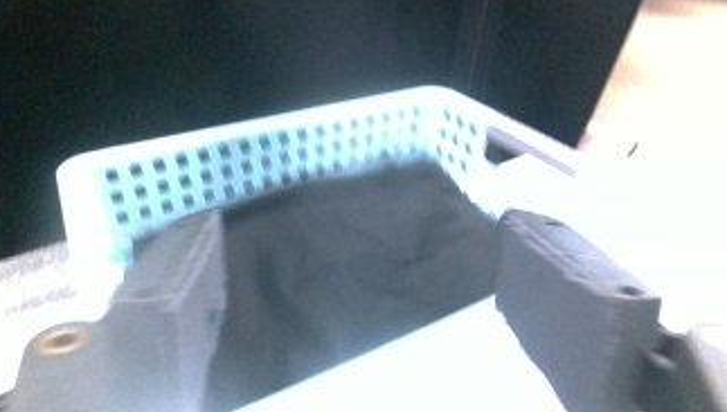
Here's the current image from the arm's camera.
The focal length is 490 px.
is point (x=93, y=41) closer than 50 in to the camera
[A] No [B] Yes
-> B
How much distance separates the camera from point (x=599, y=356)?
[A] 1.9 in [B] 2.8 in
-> B
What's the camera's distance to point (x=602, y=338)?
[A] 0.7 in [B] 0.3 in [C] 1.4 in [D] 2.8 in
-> D
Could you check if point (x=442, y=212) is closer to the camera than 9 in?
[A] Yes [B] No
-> B
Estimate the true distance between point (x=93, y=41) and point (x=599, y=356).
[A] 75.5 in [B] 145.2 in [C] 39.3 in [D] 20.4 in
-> C
